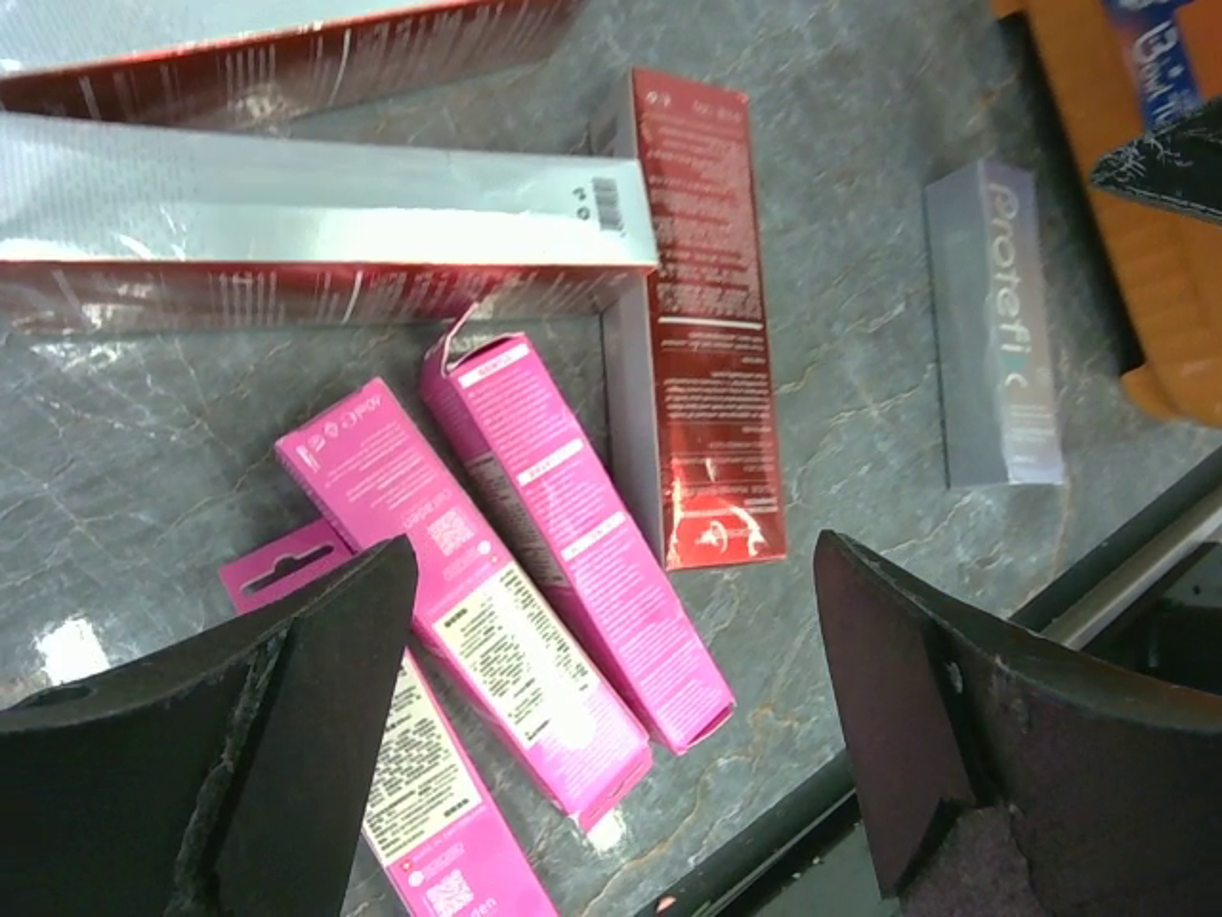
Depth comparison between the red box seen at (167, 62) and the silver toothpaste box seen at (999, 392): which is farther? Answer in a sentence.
Of the red box seen at (167, 62) and the silver toothpaste box seen at (999, 392), the one with the larger depth is the silver toothpaste box.
